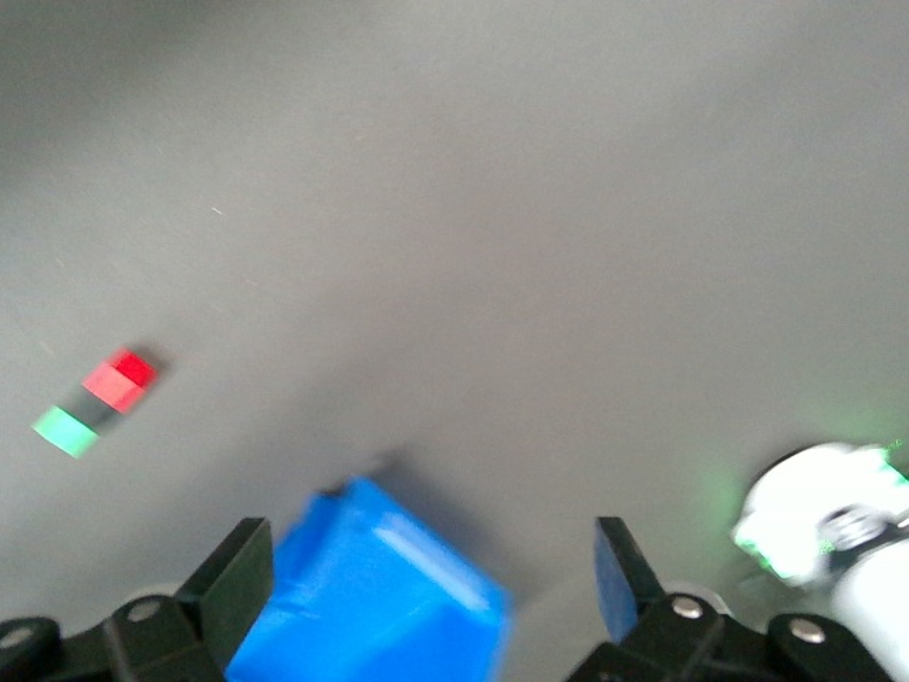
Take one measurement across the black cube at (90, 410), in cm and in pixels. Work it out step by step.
True size ≈ 4.6 cm
Edges: (70, 397), (111, 424)
Apparent size = √((111 - 70)² + (424 - 397)²) = 49 px
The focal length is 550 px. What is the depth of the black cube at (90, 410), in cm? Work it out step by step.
Distance = focal length · true size / apparent size = 550 · 4.6 / 49 = 51.6 cm
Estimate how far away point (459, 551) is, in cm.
67.5
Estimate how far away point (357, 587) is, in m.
0.66
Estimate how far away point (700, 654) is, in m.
0.09
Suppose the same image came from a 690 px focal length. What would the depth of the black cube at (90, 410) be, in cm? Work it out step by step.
Distance = focal length · true size / apparent size = 690 · 4.6 / 49 = 64.8 cm
